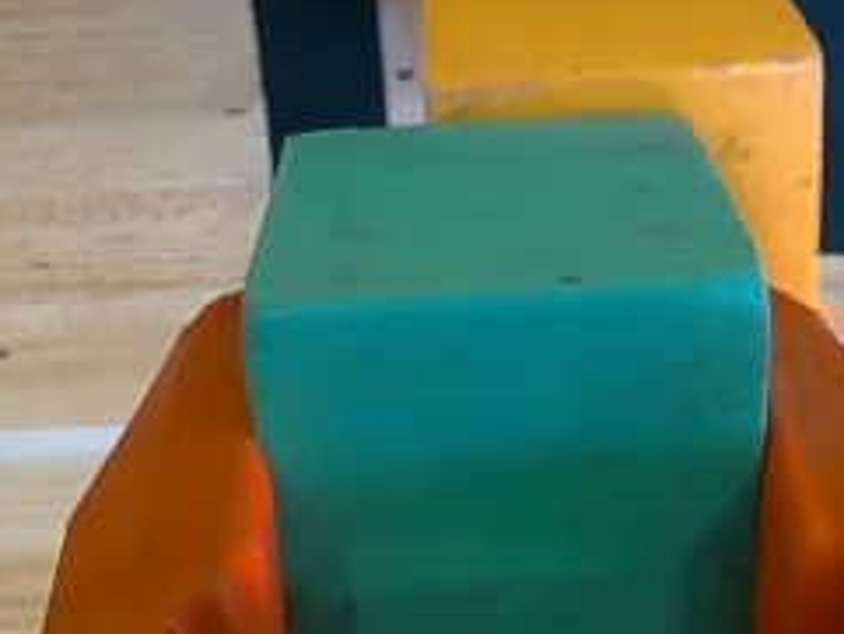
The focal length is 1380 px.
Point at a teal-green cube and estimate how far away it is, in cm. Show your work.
Pixel: (502, 317)
Edge pixels: (255, 415), (766, 400)
Span in the image = √((766 - 255)² + (415 - 400)²) = 511 px
Physical span ≈ 4.1 cm
Depth = focal length · physical span / span in the image = 1380 · 4.1 / 511 = 11.1 cm
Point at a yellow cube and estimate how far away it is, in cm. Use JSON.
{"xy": [688, 29], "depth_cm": 14.9}
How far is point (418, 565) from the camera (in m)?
0.12
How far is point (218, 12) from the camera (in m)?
0.22
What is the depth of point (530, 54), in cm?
15.0
